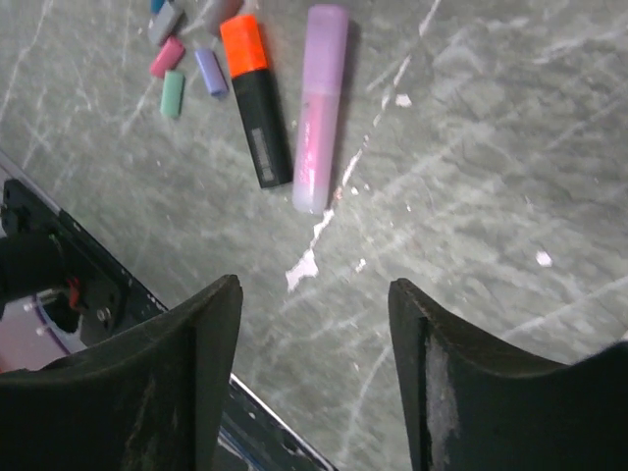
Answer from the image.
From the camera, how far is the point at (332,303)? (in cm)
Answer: approx. 29.0 cm
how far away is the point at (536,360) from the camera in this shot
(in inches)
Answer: approx. 2.9 in
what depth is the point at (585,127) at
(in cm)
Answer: approx. 19.1 cm
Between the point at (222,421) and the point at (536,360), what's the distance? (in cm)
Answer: approx. 35.9 cm
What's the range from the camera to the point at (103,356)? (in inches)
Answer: approx. 3.1 in
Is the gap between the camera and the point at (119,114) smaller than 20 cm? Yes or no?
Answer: no
